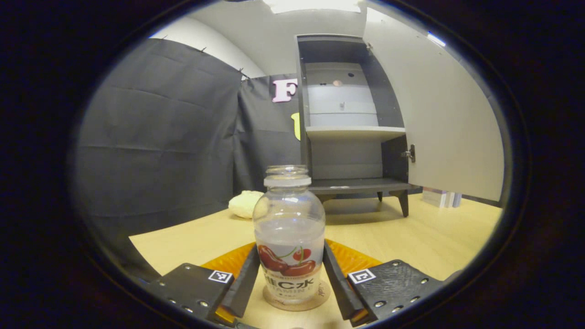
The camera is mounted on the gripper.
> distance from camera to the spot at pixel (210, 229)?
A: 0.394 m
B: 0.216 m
A
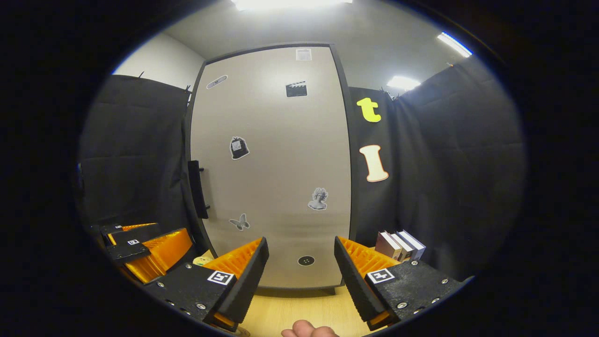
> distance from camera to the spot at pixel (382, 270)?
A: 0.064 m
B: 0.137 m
A
